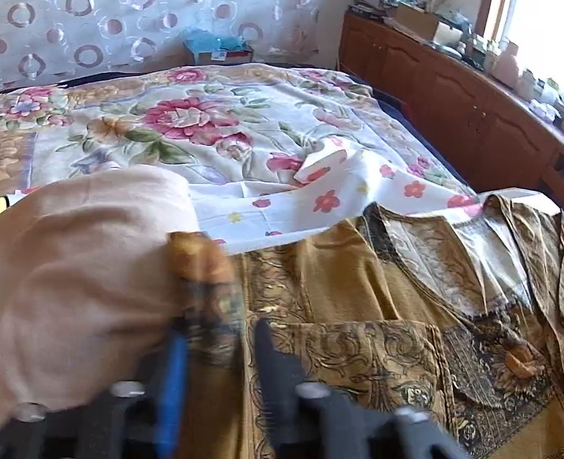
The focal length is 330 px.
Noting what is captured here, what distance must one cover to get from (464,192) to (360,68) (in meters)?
1.33

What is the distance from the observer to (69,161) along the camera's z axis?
1.935ft

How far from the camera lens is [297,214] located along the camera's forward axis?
0.57 metres

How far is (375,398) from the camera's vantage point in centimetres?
14.1

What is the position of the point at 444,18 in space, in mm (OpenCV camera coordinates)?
(996, -1197, 1420)

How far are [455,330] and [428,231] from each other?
8.5cm

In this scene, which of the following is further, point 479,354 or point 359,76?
point 359,76

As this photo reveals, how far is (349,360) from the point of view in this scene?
15.5 centimetres

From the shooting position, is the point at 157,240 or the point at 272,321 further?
the point at 272,321

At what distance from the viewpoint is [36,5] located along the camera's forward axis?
976 millimetres

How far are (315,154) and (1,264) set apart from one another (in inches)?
26.25

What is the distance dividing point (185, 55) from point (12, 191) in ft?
4.68

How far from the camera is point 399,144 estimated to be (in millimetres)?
938

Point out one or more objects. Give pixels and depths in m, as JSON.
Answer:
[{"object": "beige cloth", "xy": [53, 284], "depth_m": 0.109}, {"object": "mustard-gold patterned shirt", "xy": [413, 348], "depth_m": 0.164}]

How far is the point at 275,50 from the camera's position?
1.76 m

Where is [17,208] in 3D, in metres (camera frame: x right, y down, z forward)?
(-0.136, -0.014, 0.129)

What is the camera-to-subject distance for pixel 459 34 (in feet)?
4.36

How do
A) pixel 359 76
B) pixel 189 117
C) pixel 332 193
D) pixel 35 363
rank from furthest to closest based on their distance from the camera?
pixel 359 76 → pixel 189 117 → pixel 332 193 → pixel 35 363
